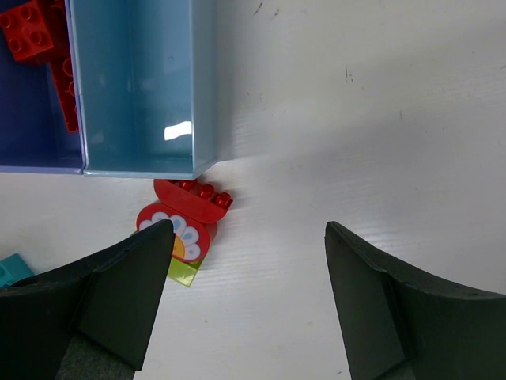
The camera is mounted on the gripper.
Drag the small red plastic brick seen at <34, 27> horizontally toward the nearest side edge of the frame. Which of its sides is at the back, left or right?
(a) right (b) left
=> (a) right
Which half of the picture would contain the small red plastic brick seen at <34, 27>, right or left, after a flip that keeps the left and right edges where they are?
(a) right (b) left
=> (b) left
